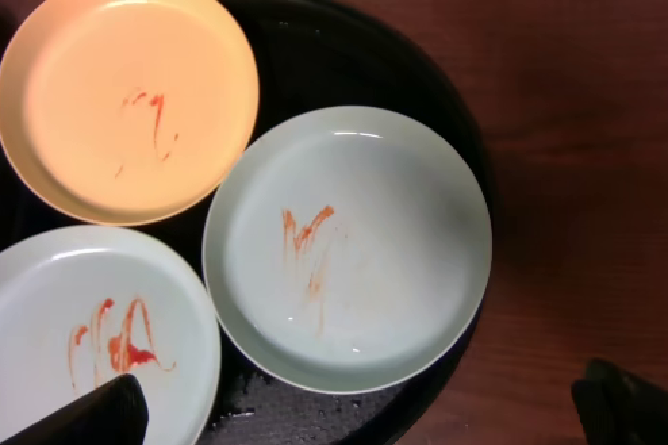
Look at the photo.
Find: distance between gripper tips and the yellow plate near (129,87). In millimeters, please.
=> 314 mm
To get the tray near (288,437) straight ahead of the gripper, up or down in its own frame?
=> down
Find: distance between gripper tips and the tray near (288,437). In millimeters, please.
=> 209 mm
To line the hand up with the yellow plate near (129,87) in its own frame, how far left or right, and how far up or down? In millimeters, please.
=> 163 mm left, 41 mm up
